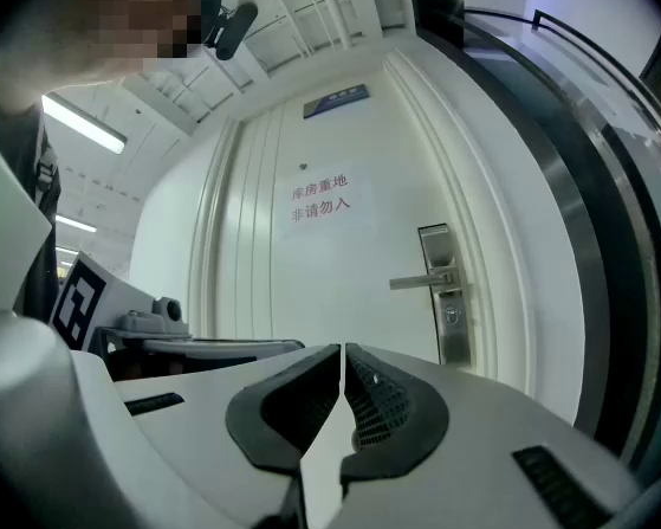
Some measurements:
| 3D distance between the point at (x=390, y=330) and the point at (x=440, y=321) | 108 mm |
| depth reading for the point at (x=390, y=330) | 369 mm |
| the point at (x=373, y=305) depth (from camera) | 395 mm |
